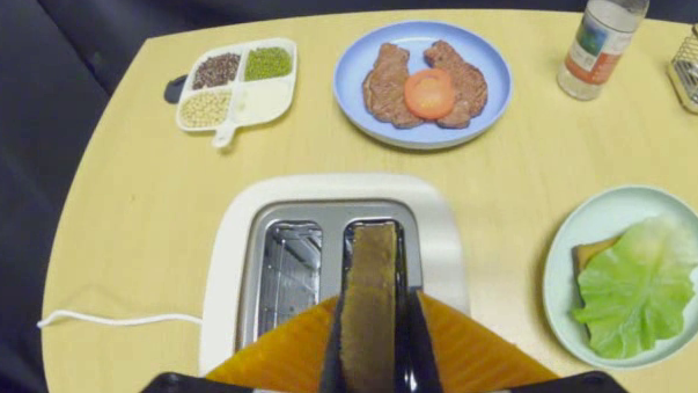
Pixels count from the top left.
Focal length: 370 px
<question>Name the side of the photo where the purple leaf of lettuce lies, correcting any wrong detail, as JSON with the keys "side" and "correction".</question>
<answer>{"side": "right", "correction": "The lettuce leaf is green, not purple."}</answer>
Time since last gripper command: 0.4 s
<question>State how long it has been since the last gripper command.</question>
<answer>0.4 s</answer>
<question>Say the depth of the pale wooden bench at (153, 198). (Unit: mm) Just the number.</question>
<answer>404</answer>
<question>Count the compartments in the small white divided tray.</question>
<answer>Four compartments</answer>
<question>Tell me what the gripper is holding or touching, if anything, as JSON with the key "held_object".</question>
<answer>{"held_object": "brown slice that looks like bread"}</answer>
